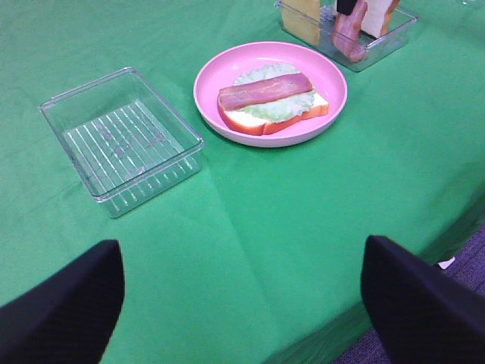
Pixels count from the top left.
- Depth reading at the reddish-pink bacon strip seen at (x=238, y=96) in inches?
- Around 20.0 inches.
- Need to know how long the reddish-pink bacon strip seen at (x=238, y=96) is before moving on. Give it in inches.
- Around 5.0 inches.
